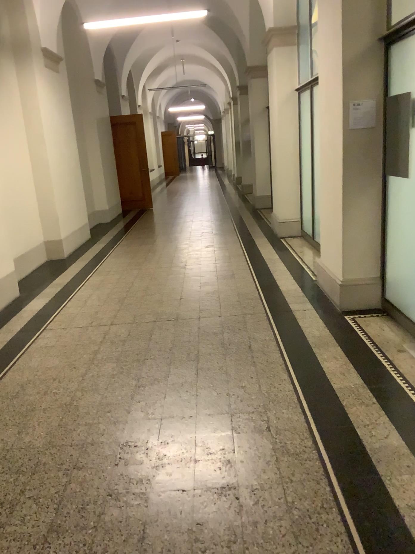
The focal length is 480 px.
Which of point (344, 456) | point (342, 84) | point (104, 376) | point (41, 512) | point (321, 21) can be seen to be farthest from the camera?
point (321, 21)

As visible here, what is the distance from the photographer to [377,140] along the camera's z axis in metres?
3.83

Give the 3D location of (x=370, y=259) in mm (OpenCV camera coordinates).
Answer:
(1415, -150, 4128)

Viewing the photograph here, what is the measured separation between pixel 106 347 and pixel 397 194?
8.57 ft

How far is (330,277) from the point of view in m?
4.39

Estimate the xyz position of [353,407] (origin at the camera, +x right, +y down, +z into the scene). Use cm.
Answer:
(82, 74, 270)

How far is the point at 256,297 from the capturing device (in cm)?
475

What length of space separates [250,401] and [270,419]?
0.23 metres

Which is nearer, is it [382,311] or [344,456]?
[344,456]

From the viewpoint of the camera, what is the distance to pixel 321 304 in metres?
4.40

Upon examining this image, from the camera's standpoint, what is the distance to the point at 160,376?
326cm

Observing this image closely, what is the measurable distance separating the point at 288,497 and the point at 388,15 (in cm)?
363

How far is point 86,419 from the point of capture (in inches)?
110

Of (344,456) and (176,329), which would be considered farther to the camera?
(176,329)

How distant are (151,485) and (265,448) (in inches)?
23.6

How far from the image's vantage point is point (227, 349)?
3622mm

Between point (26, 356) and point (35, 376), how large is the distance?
410 millimetres

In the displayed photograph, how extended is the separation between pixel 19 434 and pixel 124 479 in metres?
0.80

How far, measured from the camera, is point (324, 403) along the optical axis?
9.10ft

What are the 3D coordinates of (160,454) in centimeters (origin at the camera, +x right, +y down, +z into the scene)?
(-24, 90, 243)

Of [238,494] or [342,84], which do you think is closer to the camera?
[238,494]

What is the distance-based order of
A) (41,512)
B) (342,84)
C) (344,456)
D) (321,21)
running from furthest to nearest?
(321,21)
(342,84)
(344,456)
(41,512)

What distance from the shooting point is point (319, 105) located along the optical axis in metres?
4.39
